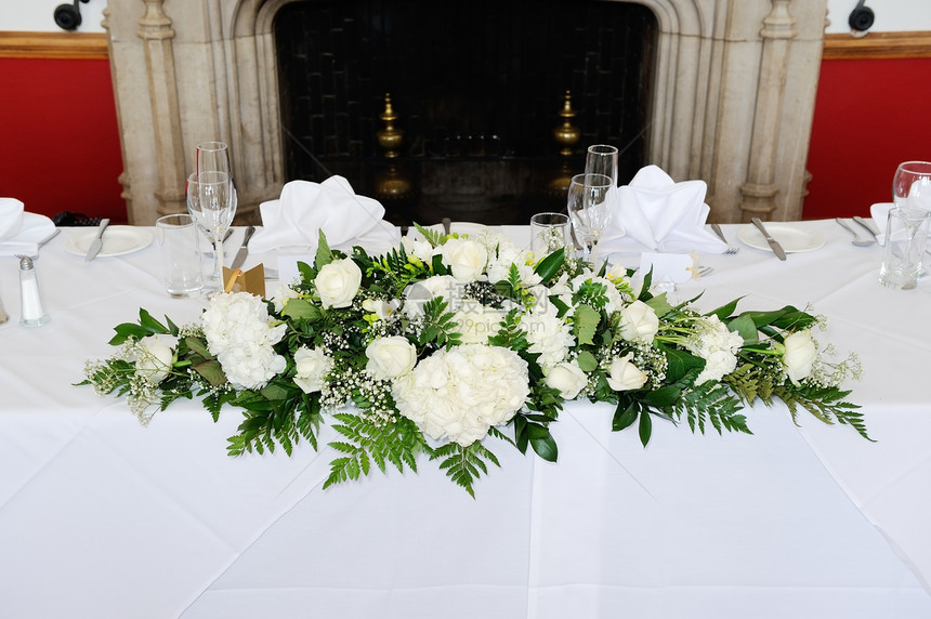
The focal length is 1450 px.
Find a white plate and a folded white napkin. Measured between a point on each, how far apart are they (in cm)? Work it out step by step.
White plate: at (783, 235), depth ≈ 256.8 cm
Folded white napkin: at (323, 215), depth ≈ 251.2 cm
Difference in the image plane ≈ 81.1 cm
Depth difference = 256.8 - 251.2 = 5.6 cm
Distance = √(difference in the image plane² + depth difference²) = √(81.1² + 5.6²) = 81.3 cm
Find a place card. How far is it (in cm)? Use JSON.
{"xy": [669, 266], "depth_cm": 233.4}
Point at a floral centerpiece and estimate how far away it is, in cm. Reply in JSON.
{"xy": [464, 356], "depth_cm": 185.1}
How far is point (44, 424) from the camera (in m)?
1.96
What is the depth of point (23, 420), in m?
1.96
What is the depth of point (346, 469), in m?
1.91
